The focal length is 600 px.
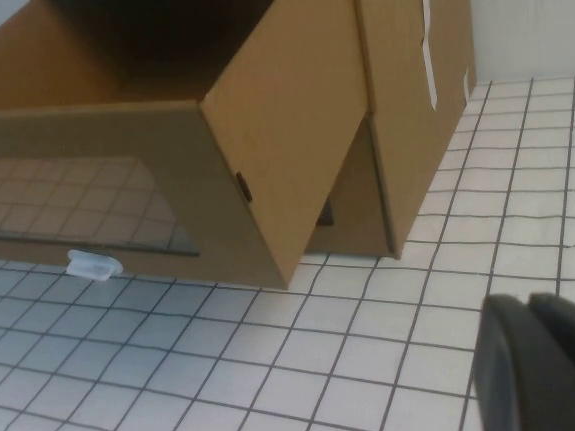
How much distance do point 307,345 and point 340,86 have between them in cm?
20.0

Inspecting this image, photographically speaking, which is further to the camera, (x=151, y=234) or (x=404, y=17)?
(x=404, y=17)

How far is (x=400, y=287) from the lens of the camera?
1.615 feet

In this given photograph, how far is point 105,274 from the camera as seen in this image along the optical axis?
40.7cm

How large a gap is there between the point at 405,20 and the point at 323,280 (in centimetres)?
22.5

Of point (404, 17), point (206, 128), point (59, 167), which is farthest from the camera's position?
point (404, 17)

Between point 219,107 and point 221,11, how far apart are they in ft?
1.24

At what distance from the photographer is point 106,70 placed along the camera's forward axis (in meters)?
0.58

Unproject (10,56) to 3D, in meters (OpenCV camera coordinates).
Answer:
(-0.223, -0.129, 0.495)

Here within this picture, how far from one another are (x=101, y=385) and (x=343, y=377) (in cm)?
20.1

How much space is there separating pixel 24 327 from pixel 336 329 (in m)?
0.32

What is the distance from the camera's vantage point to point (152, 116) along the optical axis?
27.0 cm

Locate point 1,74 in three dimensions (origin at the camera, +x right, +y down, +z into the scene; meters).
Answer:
(-0.226, -0.112, 0.484)

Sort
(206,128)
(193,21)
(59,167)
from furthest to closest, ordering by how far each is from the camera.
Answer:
(193,21) > (59,167) > (206,128)

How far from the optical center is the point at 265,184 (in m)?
0.31

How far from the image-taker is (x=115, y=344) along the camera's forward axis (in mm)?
530

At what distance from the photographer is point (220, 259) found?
0.34m

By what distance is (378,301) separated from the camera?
48.5 centimetres

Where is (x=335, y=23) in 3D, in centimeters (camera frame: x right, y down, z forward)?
(2.9, -11.8, 37.3)

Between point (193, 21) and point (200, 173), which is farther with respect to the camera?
point (193, 21)

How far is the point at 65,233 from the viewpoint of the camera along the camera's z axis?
1.320 feet

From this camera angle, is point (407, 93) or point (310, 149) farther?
point (407, 93)

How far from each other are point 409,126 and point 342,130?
14.6 cm
